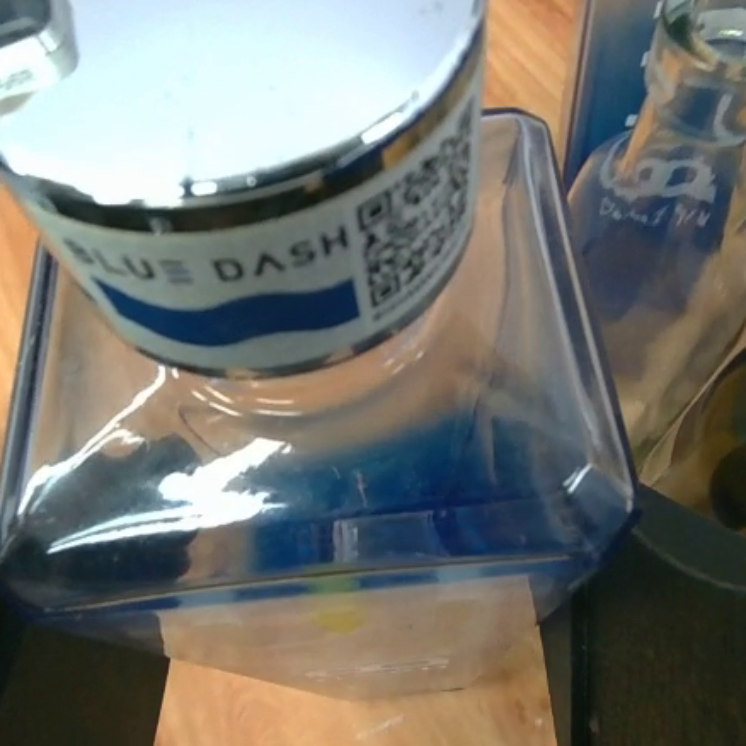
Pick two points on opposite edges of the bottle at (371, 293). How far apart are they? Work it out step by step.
Physical size ≈ 6.2 cm
Edges: (36, 328), (576, 272)
Size in pixels = √((576 - 36)² + (328 - 272)²) = 543 px
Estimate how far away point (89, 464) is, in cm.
7.4
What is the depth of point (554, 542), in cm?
7.0
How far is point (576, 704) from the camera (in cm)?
10.2
